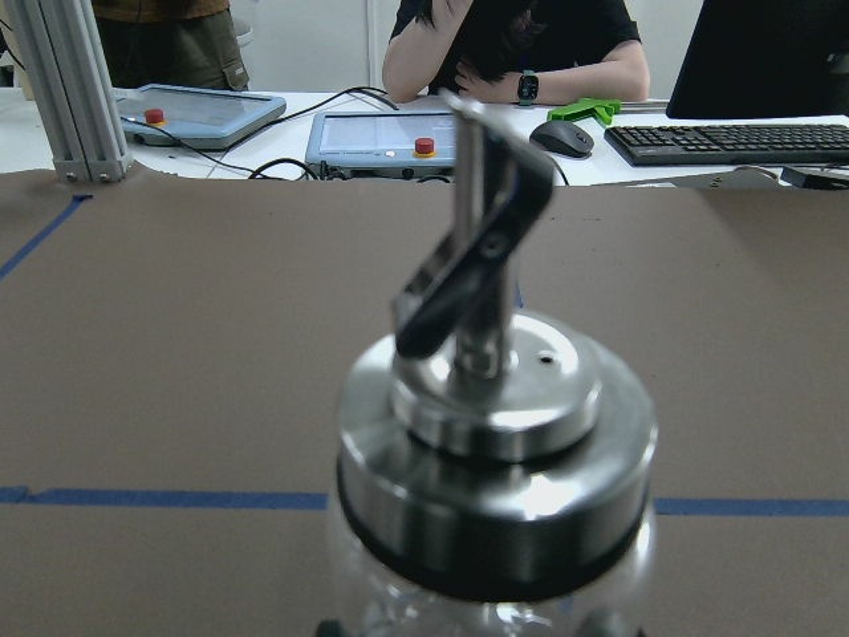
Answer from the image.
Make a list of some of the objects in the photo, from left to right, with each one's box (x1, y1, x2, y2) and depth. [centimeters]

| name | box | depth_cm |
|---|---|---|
| black smartwatch | [517, 70, 539, 106] | 116.9 |
| black computer mouse | [529, 119, 594, 158] | 98.8 |
| green plastic clip | [548, 98, 621, 126] | 112.1 |
| black keyboard | [605, 123, 849, 166] | 98.5 |
| black computer monitor | [667, 0, 849, 119] | 67.8 |

